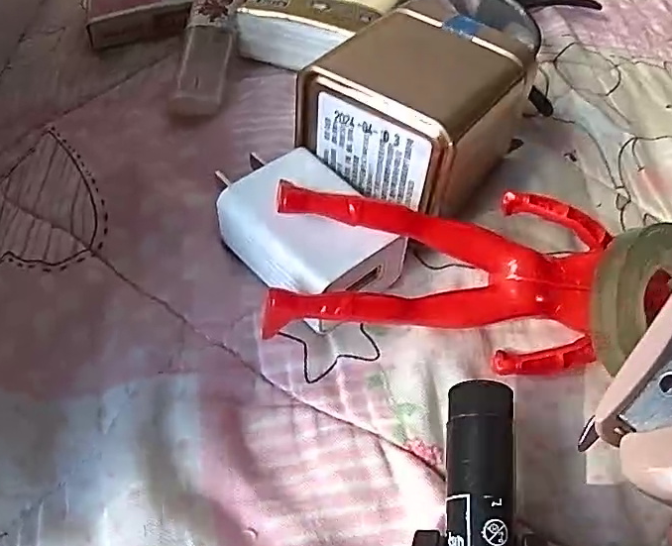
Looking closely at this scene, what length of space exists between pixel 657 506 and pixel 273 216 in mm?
122

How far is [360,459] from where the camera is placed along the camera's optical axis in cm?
13.5

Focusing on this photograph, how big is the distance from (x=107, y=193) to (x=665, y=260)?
164mm

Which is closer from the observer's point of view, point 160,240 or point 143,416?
point 143,416

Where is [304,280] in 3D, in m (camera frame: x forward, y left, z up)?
(0.148, 0.008, -0.002)

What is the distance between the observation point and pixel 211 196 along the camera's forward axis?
181 mm

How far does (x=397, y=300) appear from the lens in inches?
5.86

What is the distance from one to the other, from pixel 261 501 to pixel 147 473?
2.8cm

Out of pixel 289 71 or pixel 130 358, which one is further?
pixel 289 71

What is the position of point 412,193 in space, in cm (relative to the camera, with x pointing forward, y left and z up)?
(15.7, -1.9, 2.1)

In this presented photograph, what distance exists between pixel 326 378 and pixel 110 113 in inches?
5.12

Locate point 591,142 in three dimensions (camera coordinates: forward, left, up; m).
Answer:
(0.208, -0.091, 0.051)

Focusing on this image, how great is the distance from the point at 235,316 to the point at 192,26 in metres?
0.122

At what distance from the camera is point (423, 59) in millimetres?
155

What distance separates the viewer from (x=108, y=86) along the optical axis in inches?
8.44

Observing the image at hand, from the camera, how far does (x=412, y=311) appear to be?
149mm

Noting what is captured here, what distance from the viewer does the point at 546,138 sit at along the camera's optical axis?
0.675 feet

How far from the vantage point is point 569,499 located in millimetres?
130

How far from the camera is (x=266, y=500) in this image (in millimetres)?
128

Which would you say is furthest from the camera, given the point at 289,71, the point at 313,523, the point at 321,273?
the point at 289,71

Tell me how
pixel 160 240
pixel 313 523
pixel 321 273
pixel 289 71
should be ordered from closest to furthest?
pixel 313 523
pixel 321 273
pixel 160 240
pixel 289 71

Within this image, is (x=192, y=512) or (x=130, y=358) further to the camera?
(x=130, y=358)

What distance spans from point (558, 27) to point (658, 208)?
0.115 meters
